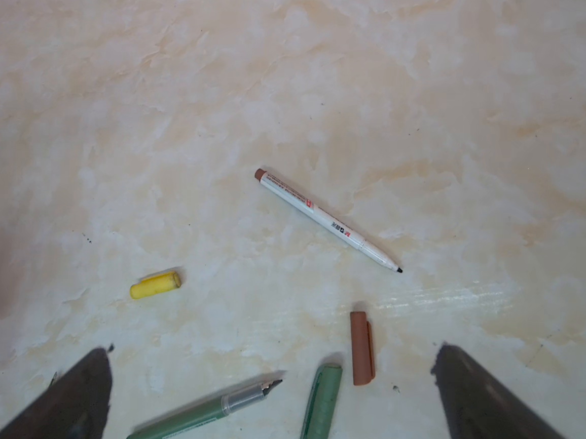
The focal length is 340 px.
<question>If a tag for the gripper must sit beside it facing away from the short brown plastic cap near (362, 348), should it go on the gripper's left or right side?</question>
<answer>left</answer>
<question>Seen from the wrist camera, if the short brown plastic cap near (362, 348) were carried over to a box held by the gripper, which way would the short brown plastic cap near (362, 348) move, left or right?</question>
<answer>left</answer>
